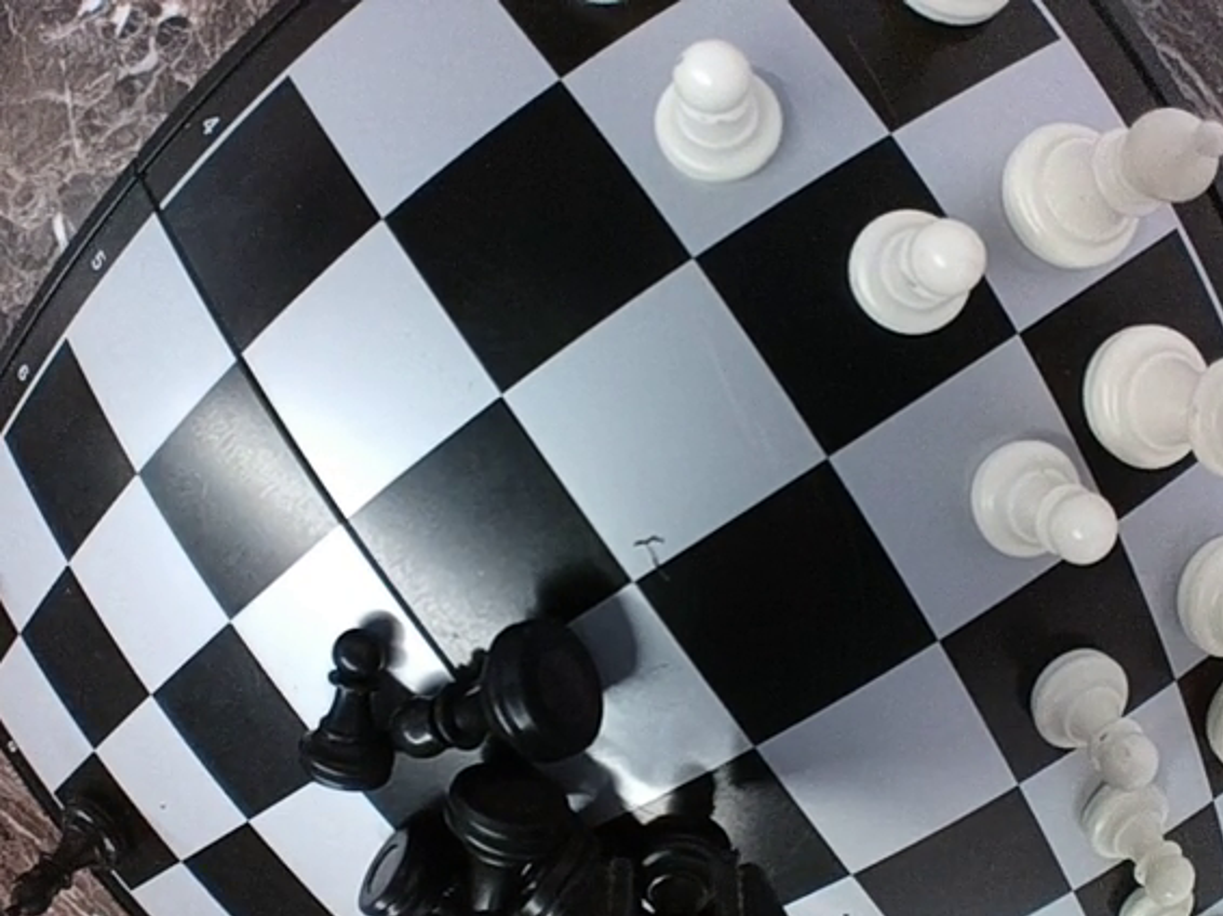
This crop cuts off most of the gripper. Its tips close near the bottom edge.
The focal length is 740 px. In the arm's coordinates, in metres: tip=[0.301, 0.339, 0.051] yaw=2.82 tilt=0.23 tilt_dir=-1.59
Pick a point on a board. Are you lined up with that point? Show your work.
Board: pixel (400, 344)
Where the gripper would land: (682, 818)
Gap right in the picture: about -0.040 m
Gap up in the picture: about 0.074 m
Picture right, in the arm's axes = (cos(yaw), sin(yaw)) = (cos(2.82), sin(2.82)) = (-0.949, 0.316)
Picture up, in the arm's axes = (-sin(yaw), cos(yaw)) = (-0.316, -0.949)
Move = gap right * picture right + gap up * picture up = -0.040 * (-0.949, 0.316) + 0.074 * (-0.316, -0.949) = (0.015, -0.083) m
Target = tip + move = (0.301, 0.339) + (0.015, -0.083) = (0.316, 0.256) m
Length of the move = sqrt(0.015^2 + (-0.083)^2) = 0.084 m
Lined up (within 0.02 m)? 0.084 >= 0.02, so no
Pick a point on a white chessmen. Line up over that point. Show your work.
White chessmen: pixel (707, 139)
Where the gripper would land: (682, 818)
Gap right in the picture: about 0.004 m
Gap up in the picture: about 0.098 m
Picture right, in the arm's axes = (cos(yaw), sin(yaw)) = (cos(2.82), sin(2.82)) = (-0.949, 0.316)
Picture up, in the arm's axes = (-sin(yaw), cos(yaw)) = (-0.316, -0.949)
Move = gap right * picture right + gap up * picture up = 0.004 * (-0.949, 0.316) + 0.098 * (-0.316, -0.949) = (-0.035, -0.092) m
Target = tip + move = (0.301, 0.339) + (-0.035, -0.092) = (0.266, 0.247) m
Length of the move = sqrt((-0.035)^2 + (-0.092)^2) = 0.098 m
Already lined up (within 0.02 m)? 0.098 >= 0.02, so no
